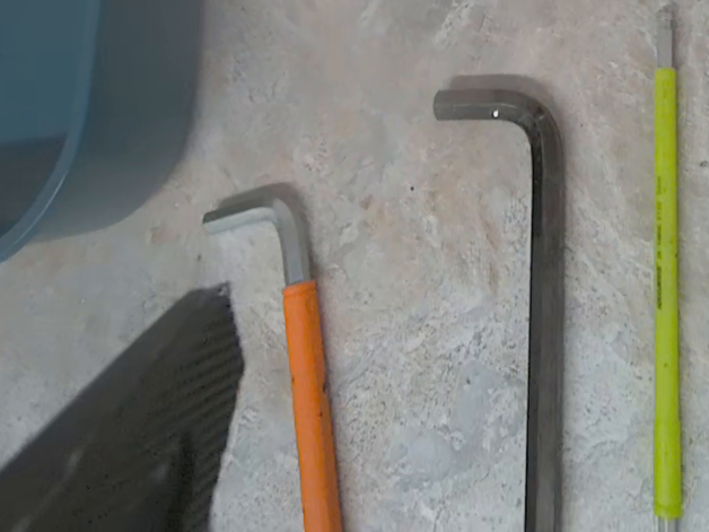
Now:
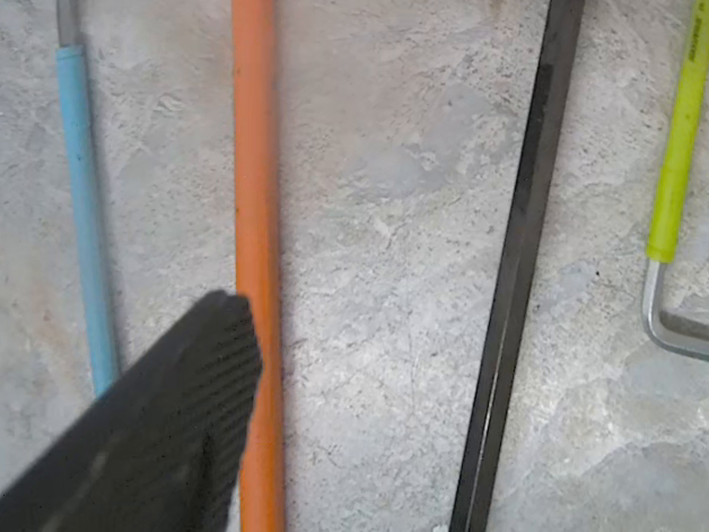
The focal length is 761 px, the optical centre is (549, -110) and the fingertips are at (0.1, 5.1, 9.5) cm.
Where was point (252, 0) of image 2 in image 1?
[299, 313]
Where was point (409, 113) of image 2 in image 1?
[436, 396]
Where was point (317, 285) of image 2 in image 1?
out of view
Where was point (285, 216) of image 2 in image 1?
[348, 511]
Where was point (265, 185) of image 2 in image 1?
[326, 483]
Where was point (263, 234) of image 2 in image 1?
[328, 528]
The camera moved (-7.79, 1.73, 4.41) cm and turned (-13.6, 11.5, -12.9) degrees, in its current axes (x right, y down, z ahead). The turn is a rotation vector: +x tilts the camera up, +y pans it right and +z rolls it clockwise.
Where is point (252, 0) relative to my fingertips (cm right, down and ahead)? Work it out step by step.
Match in image 1: (299, 313)
Lens distortion: small
Without the rotation = (299, 313) rotated by (13.6, -11.5, 12.9) degrees = (76, 49)
Disparity in x = 76 - 252 = -176 px
Pixels from centre = 76 - 549 = -473 px
Depth = (focal length × move right - pixels from centre × move ahead) / disparity = (761 × (-7.79) - (-473) × 4.41) / (-176) = (-5928.19 - (-2085.93)) / (-176) = -3842.26 / (-176) = 21.8 cm
Right of the camera ≈ -8.5 cm
Down from the camera ≈ 2.9 cm
From the fingertips = (right, down, depth) - fingertips = (-8.5, 2.9, 21.8) - (0.1, 5.1, 9.5) = (-8.6, -2.2, 12.3) cm
Between the fingers? no
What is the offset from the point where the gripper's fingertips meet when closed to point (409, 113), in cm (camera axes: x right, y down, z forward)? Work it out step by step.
Match in image 1: (436, 396)
Lens distortion: small
Without the rotation = (436, 396) rotated by (13.6, -11.5, 12.9) degrees = (209, 139)
Disparity in x = 209 - 409 = -200 px
Pixels from centre = 209 - 549 = -340 px
Depth = (focal length × move right - pixels from centre × move ahead) / disparity = (761 × (-7.79) - (-340) × 4.41) / (-200) = (-5928.19 - (-1499.4)) / (-200) = -4428.79 / (-200) = 22.1 cm
Right of the camera ≈ -4.1 cm
Down from the camera ≈ 6.0 cm
From the fingertips = (right, down, depth) - fingertips = (-4.1, 6.0, 22.1) - (0.1, 5.1, 9.5) = (-4.2, 0.9, 12.6) cm
Between the fingers? no
